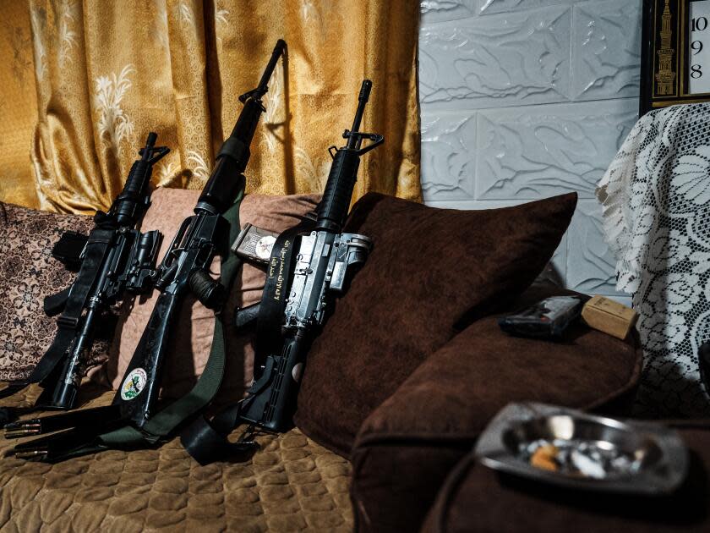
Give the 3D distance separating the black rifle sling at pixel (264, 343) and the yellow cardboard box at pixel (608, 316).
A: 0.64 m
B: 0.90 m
A
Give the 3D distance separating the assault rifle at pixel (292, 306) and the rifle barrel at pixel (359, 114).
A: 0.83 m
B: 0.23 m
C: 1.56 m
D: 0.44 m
D
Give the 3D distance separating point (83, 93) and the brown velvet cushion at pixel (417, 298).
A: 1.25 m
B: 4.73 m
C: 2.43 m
A
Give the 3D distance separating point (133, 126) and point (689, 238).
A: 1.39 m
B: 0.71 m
A
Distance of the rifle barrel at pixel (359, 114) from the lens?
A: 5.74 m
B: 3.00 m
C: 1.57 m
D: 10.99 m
C
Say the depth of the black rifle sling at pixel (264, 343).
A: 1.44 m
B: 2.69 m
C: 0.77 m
A
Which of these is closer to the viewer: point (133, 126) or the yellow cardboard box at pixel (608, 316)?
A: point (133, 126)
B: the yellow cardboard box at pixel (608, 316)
B
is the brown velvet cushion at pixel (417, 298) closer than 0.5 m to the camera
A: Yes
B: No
B
